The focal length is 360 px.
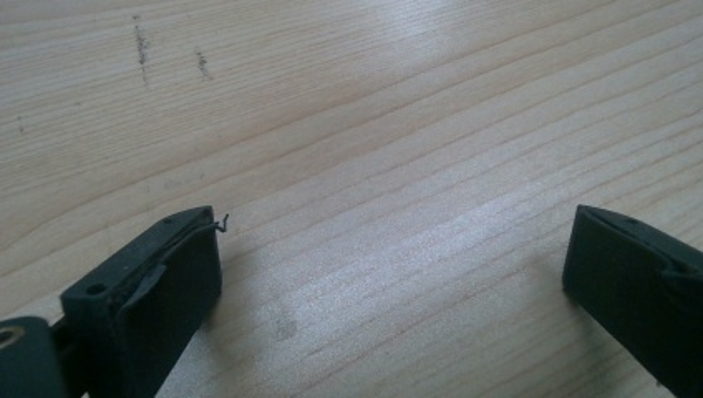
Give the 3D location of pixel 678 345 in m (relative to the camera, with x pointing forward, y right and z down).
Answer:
(0.061, 0.056, 0.025)

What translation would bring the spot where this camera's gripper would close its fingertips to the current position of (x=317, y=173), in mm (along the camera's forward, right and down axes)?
(2, -21, -16)

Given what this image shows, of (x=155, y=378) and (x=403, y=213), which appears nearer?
(x=155, y=378)

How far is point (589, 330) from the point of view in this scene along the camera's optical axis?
9.6 cm

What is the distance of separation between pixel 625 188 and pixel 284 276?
11.1 cm

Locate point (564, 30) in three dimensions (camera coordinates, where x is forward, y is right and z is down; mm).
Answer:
(144, 86, -68)

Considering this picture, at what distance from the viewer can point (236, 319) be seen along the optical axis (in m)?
0.097

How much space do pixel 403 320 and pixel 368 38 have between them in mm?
106

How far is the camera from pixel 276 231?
0.107m

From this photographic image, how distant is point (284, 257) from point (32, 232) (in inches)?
3.04

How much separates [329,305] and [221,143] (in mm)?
65

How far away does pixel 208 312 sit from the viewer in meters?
0.097

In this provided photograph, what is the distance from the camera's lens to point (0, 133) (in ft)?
0.404

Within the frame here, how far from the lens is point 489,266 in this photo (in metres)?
0.103

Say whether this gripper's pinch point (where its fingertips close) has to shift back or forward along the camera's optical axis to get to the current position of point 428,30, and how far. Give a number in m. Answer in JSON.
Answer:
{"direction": "forward", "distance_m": 0.030}

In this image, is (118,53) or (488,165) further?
(118,53)

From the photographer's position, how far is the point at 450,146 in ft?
0.395

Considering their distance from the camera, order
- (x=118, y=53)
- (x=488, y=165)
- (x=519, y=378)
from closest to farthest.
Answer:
(x=519, y=378), (x=488, y=165), (x=118, y=53)

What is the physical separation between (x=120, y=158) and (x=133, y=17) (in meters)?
0.070

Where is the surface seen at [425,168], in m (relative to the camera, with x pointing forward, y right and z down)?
(0.117, 0.024, -0.010)

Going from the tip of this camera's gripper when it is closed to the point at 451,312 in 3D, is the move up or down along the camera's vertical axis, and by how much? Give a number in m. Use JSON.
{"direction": "down", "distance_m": 0.023}

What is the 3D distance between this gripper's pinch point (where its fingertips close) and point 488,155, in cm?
4.2

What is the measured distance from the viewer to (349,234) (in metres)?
0.107

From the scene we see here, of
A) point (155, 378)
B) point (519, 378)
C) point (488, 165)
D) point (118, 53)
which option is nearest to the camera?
point (155, 378)

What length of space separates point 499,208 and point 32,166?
152 millimetres

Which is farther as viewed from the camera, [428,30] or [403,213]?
[428,30]

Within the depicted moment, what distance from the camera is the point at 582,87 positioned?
132mm
